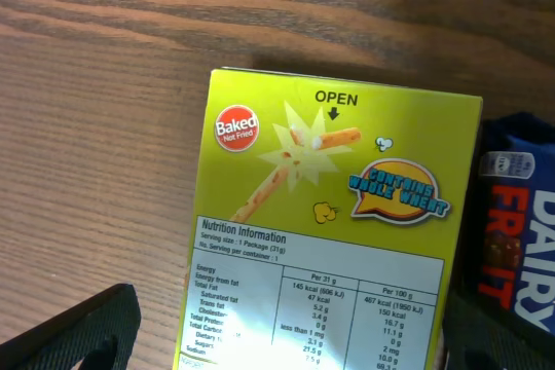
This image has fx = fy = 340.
The blue packet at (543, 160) sits 3.2 inches from the gripper's fingertips.
